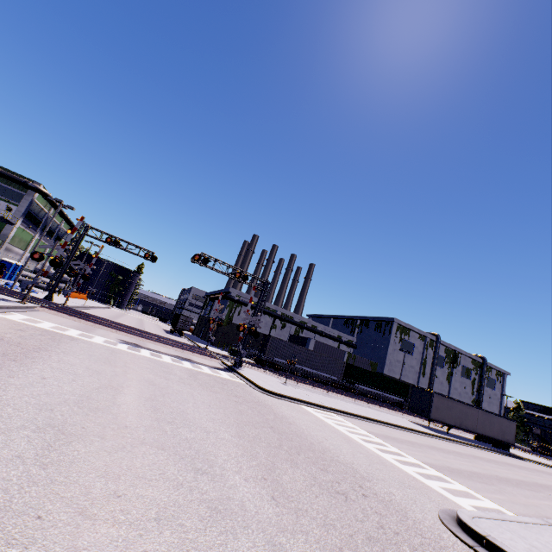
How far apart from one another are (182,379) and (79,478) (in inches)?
380

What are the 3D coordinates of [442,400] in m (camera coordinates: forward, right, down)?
(29.41, 17.69, 13.28)

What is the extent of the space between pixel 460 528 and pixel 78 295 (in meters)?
62.3

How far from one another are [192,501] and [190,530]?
0.67 metres

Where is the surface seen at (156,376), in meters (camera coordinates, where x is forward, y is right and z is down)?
(12.36, -5.35, 4.50)

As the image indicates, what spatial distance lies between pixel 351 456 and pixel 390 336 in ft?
157

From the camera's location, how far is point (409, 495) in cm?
807

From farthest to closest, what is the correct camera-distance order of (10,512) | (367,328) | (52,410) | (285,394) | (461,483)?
(367,328), (285,394), (461,483), (52,410), (10,512)

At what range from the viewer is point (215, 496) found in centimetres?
484

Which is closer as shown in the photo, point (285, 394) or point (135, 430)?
point (135, 430)

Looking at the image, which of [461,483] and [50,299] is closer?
[461,483]

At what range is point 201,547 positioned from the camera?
3.62 meters

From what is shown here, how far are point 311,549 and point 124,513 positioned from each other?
286cm

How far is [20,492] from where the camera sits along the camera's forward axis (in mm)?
3531

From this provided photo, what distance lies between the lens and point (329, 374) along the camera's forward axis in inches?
1484

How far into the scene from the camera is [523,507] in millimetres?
10969

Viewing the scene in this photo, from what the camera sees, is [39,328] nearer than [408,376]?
Yes

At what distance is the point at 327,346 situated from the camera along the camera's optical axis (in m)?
49.4

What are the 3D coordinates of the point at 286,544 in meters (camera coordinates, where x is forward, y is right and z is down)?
(4.21, 0.16, 4.10)

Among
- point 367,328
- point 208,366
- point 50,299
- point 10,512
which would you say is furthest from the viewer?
point 367,328

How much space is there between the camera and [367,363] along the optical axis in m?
53.1

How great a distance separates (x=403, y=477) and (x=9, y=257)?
57.5 metres

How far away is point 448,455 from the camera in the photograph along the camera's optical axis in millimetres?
17234
